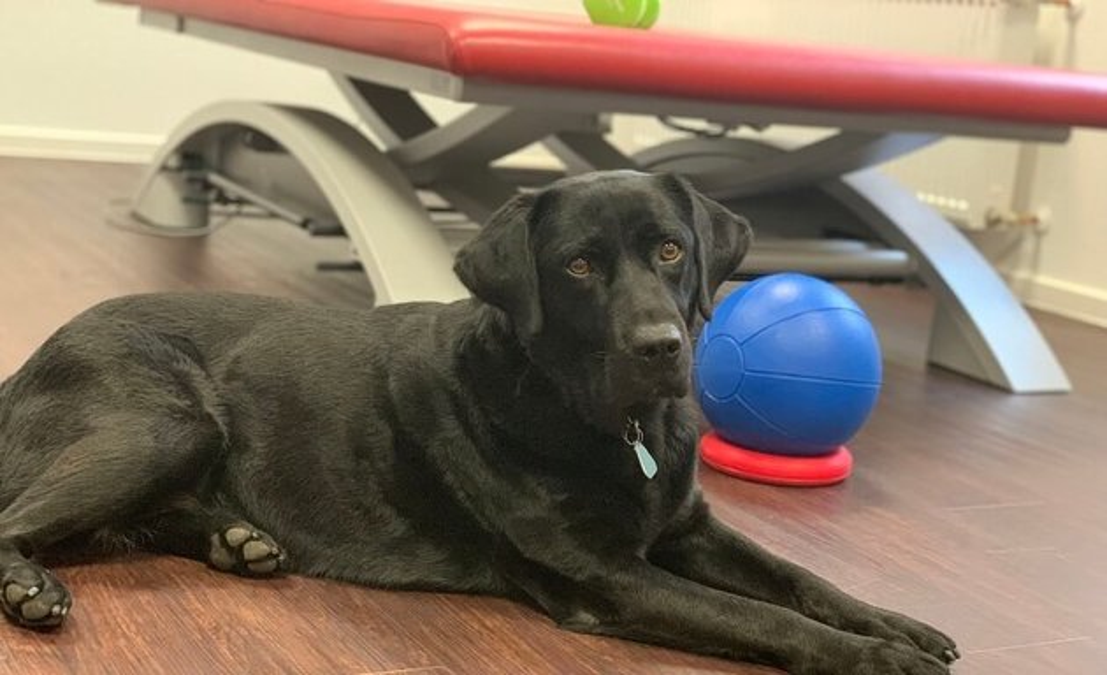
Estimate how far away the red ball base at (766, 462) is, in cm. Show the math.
Edges: (700, 453), (851, 471)
Actual size ~ 28.5 cm
Size in the image = sqrt((851 - 700)**2 + (471 - 453)**2) = 152 px
Focal length ~ 1320 px
Depth = focal length * actual size / size in the image = 1320 * 28.5 / 152 = 247.5 cm
